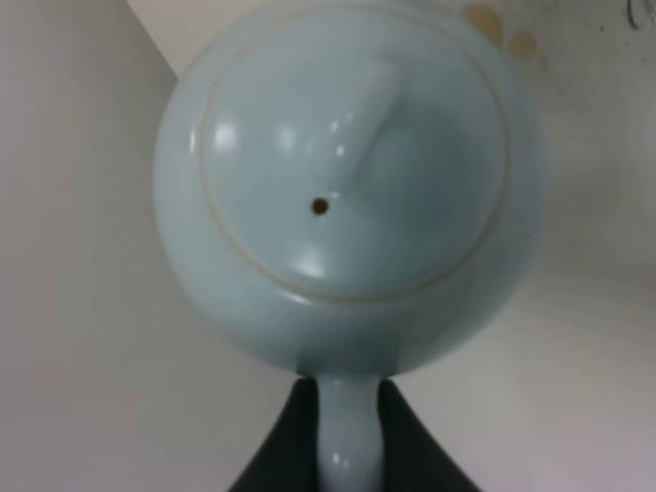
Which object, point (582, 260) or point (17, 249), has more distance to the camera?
point (17, 249)
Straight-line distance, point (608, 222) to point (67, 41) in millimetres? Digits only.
281
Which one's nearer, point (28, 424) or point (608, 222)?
point (608, 222)
